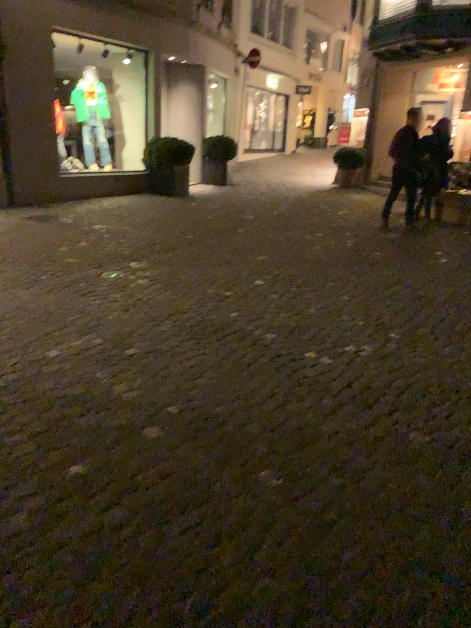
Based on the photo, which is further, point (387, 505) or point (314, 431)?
point (314, 431)

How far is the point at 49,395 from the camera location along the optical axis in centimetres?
265

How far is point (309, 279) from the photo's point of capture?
491 centimetres

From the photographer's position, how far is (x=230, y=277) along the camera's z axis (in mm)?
4785

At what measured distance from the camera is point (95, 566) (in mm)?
1637

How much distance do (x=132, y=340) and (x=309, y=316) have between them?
144 cm

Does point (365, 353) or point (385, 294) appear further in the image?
point (385, 294)

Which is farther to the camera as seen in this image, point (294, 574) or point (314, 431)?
point (314, 431)

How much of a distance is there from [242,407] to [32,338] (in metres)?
1.57

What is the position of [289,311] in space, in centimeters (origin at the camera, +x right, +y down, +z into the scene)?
(44, 4, 415)

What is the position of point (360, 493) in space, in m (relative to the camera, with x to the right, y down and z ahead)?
(0.50, 0.74, 2.07)

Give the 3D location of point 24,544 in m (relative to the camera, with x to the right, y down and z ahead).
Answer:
(-0.69, 0.78, 1.70)

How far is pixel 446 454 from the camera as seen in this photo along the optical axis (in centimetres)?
233

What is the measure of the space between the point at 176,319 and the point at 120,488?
193 centimetres

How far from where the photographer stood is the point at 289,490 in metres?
2.05

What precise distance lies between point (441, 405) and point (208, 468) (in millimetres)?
1365

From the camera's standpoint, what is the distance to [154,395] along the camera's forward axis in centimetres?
271

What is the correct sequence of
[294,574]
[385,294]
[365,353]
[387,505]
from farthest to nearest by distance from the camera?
[385,294] > [365,353] > [387,505] > [294,574]

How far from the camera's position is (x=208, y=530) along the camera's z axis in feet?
5.95

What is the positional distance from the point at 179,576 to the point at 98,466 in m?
0.65

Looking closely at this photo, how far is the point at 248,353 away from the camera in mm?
3328

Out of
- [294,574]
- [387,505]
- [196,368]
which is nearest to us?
[294,574]

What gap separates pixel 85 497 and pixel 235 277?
10.1 feet
